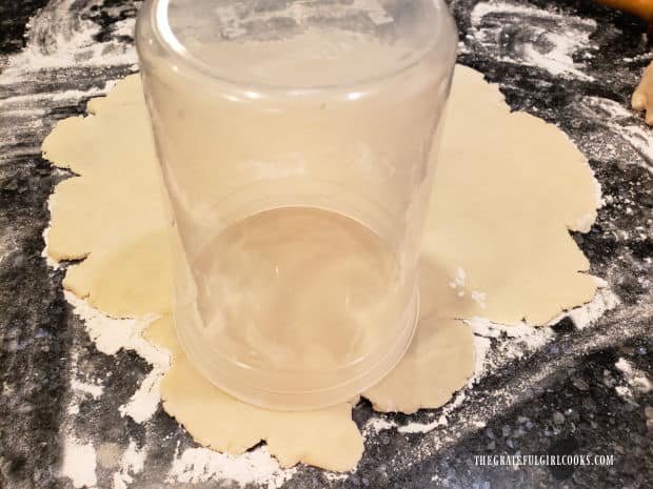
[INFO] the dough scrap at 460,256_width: 260 mm.
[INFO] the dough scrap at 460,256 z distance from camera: 486 mm.
